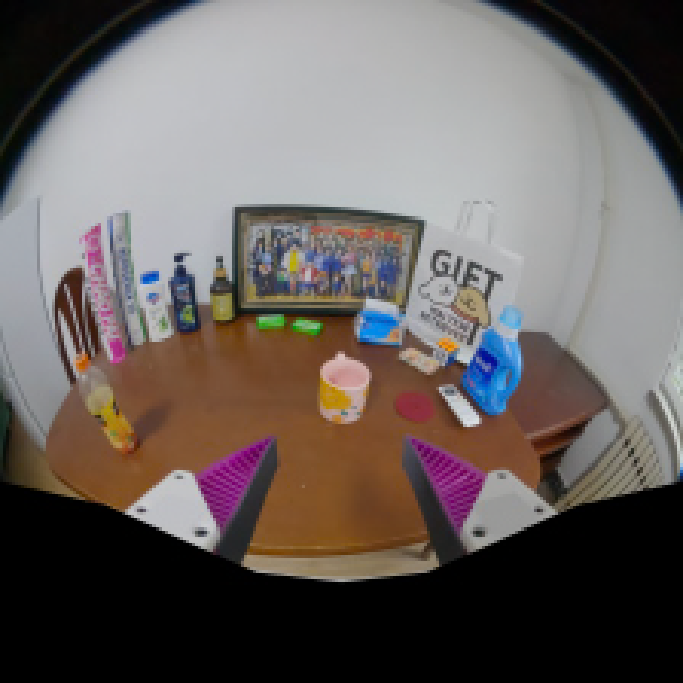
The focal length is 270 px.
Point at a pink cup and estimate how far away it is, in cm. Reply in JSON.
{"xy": [336, 373], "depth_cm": 54.9}
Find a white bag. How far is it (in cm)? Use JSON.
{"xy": [461, 285], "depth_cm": 66.6}
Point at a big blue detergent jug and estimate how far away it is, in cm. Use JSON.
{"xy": [492, 376], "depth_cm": 54.3}
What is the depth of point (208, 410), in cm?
49.2
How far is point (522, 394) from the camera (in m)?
0.73
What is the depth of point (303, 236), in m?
0.78
